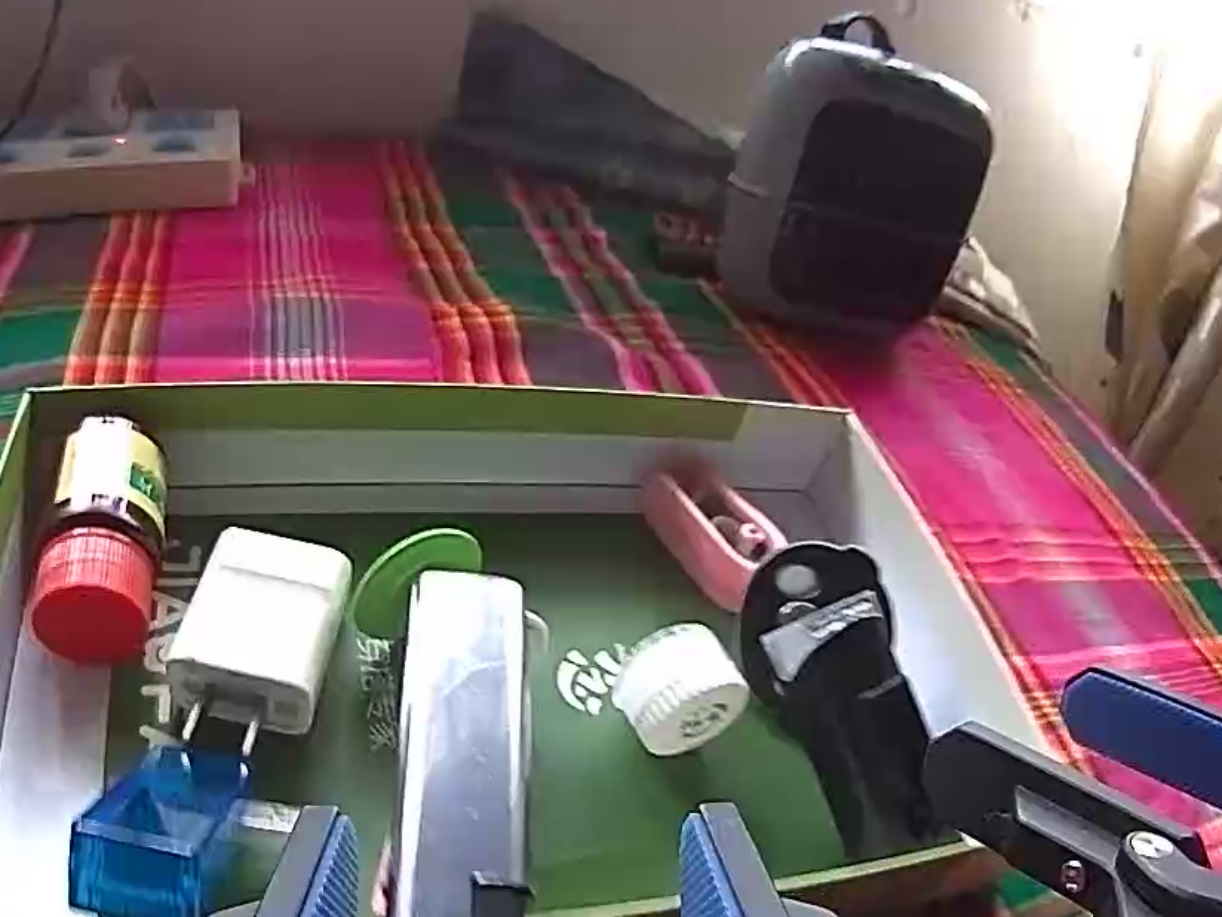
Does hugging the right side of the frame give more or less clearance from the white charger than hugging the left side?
More.

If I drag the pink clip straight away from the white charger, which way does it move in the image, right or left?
Right.

